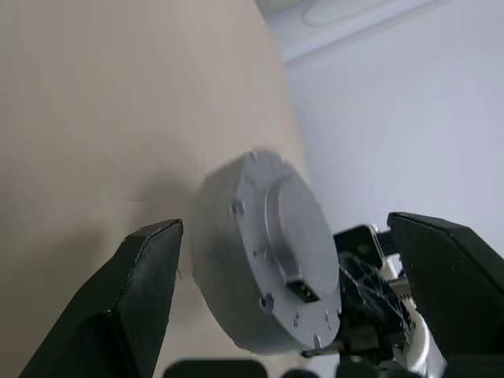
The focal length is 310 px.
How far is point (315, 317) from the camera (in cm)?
12.9
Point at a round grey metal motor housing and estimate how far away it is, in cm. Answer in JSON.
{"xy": [264, 257], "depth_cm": 11.2}
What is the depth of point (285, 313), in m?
0.11
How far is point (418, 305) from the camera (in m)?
0.09
